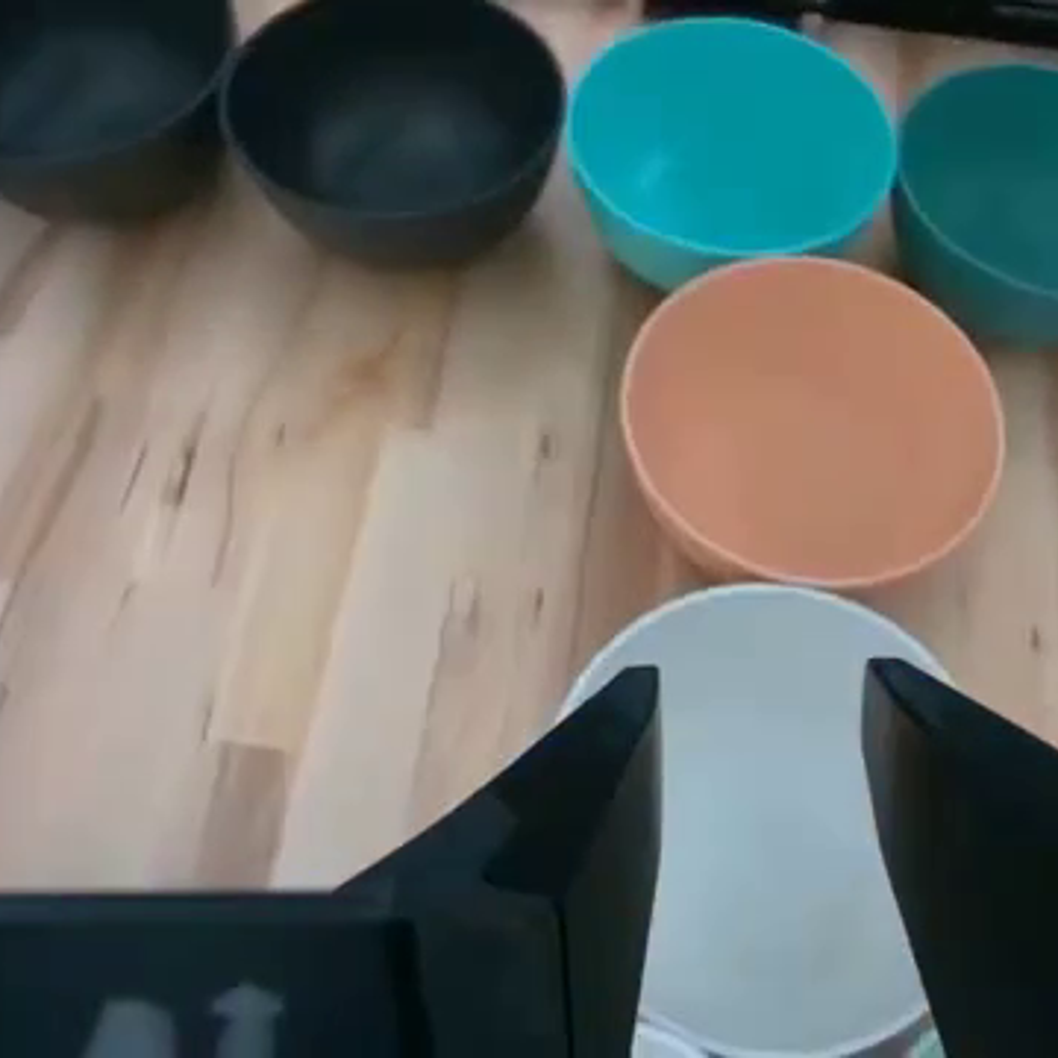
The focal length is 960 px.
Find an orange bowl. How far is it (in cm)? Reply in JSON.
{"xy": [809, 383], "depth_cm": 43.6}
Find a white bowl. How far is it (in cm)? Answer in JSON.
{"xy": [783, 971], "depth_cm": 34.7}
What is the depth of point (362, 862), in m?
0.351
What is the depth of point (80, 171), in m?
0.398
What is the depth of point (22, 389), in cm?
42.5
